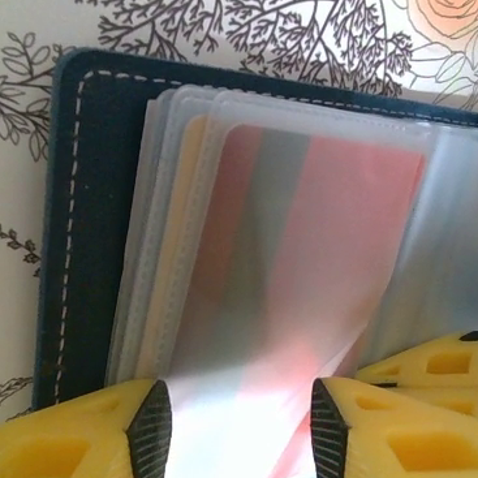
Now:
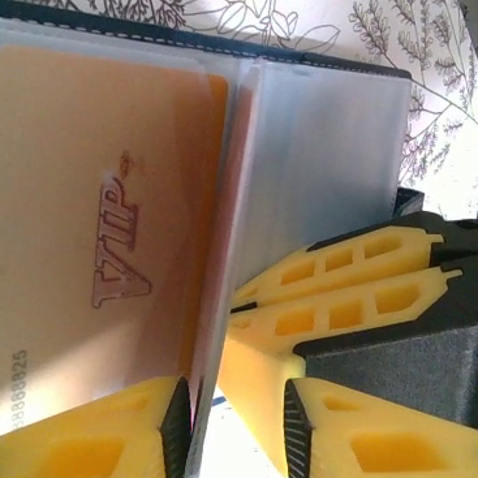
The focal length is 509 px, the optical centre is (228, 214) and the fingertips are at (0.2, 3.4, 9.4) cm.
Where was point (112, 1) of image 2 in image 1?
[354, 41]
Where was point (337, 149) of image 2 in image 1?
out of view
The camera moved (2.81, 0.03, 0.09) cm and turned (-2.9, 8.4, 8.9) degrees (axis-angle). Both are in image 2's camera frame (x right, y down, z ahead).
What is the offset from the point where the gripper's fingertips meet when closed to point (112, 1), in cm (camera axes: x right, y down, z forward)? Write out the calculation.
In image 1: (354, 41)
Lens distortion: small
Corrected for the turn = (354, 41) rotated by (2.9, -8.4, -8.9) degrees = (249, 4)
Disparity in x = 249 - 112 = 137 px
Pixels from centre = 249 - 228 = 21 px
Depth = (focal length * move right - pixels from centre * move ahead) / disparity = (509 * 2.81 - 21 * 0.09) / 137 = (1430.29 - 1.89) / 137 = 1428.4 / 137 = 10.4 cm
Right of the camera = (x - centre x) * depth / focal length = (112 - 228) * 10.4 / 509 = -2.4 cm
Down from the camera = (y - centre y) * depth / focal length = (1 - 214) * 10.4 / 509 = -4.4 cm
From the fingertips = (right, down, depth) - fingertips = (-2.4, -4.4, 10.4) - (0.2, 3.4, 9.4) = (-2.6, -7.8, 1.0) cm
Between the fingers? no
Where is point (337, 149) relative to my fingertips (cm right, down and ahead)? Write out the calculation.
In image 1: out of view, so can't triangulate
Depth by eye: about 15.7 cm
Right of the camera = (x - centre x) * depth / focal length = (337 - 228) * 15.7 / 509 = 3.4 cm
Down from the camera = (y - centre y) * depth / focal length = (149 - 214) * 15.7 / 509 = -2.0 cm
From the fingertips = (right, down, depth) - fingertips = (3.4, -2.0, 15.7) - (0.2, 3.4, 9.4) = (3.2, -5.4, 6.3) cm
Between the fingers? no
